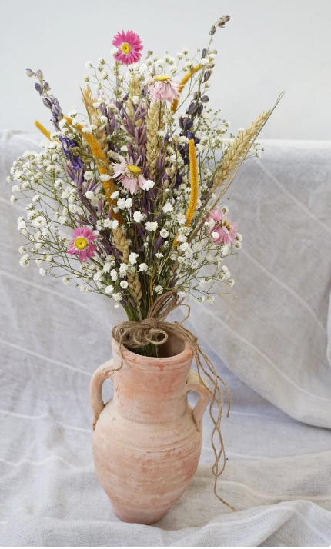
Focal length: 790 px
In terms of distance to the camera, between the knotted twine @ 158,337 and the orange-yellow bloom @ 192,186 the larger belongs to the knotted twine.
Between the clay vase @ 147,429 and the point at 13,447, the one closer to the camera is the clay vase @ 147,429.
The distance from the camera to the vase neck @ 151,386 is 39 in.
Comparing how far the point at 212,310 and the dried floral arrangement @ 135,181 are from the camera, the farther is the point at 212,310.
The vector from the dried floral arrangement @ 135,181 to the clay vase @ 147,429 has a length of 13 in.
